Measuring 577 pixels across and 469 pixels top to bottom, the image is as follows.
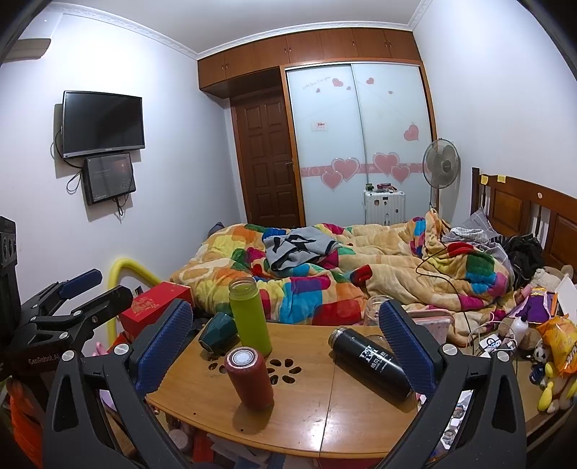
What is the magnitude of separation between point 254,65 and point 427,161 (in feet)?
6.658

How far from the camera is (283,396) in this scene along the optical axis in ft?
1.106

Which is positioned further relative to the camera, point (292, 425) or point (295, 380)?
point (295, 380)

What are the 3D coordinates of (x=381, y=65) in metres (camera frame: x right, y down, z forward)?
(1.048, -1.839, 1.651)

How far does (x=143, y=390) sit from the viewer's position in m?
0.060

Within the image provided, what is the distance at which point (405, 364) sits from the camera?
0.081m

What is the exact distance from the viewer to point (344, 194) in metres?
2.273

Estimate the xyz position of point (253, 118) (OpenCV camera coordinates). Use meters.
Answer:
(-0.402, -1.668, 2.742)

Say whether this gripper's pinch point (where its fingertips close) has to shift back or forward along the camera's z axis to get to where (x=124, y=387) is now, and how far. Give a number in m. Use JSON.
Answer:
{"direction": "back", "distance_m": 0.081}

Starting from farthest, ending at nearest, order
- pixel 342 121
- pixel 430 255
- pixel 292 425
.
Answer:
pixel 342 121 > pixel 430 255 > pixel 292 425

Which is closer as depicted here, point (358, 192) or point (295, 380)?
point (295, 380)

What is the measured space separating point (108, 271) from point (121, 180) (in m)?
0.611

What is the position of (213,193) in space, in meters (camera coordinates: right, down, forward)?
(-0.829, -0.547, 2.536)

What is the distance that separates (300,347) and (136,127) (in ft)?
5.706

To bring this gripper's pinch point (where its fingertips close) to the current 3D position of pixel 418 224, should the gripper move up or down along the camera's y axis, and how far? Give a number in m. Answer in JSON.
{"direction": "up", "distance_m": 0.115}

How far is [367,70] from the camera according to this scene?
5.642 ft

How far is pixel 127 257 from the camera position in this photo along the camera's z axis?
4.267 feet

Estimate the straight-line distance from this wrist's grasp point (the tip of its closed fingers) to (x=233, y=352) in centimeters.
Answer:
23.4

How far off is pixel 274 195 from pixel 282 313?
2.484 m

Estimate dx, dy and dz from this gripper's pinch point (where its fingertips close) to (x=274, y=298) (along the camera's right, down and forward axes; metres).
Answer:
(-0.029, 0.167, 0.617)

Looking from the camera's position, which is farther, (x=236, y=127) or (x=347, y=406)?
(x=236, y=127)

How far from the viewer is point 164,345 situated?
0.083m

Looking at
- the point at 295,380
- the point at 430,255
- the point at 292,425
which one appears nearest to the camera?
the point at 292,425

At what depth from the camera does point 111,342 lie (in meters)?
1.009

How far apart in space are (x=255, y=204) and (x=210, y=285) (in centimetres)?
246.2

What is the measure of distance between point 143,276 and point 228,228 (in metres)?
0.784

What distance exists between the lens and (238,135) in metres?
2.866
